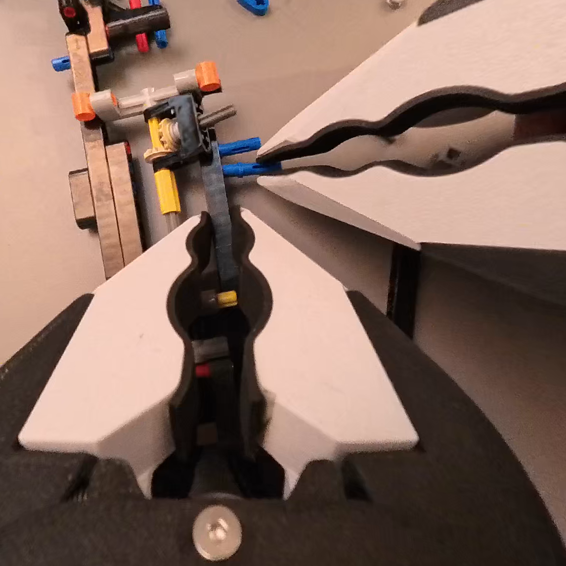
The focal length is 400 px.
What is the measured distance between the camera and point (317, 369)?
7.9 centimetres

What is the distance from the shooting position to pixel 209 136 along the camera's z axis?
0.145 m

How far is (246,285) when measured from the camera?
0.348 feet

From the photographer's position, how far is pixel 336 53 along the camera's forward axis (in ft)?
0.563

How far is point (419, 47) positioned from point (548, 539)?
4.23 inches

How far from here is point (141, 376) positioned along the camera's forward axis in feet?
0.237

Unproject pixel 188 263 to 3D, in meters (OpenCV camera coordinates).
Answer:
(-0.025, -0.005, 0.101)

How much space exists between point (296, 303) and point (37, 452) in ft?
0.190

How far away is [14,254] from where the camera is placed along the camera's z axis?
0.466ft

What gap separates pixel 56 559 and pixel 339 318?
0.065 m

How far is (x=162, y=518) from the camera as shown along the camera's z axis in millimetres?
51

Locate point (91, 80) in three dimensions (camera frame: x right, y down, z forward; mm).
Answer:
(-74, -79, 139)

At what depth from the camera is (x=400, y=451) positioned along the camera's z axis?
0.224 ft

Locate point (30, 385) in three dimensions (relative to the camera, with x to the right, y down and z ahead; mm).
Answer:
(-46, 18, 67)

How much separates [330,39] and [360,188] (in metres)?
0.092

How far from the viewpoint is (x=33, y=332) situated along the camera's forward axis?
141mm
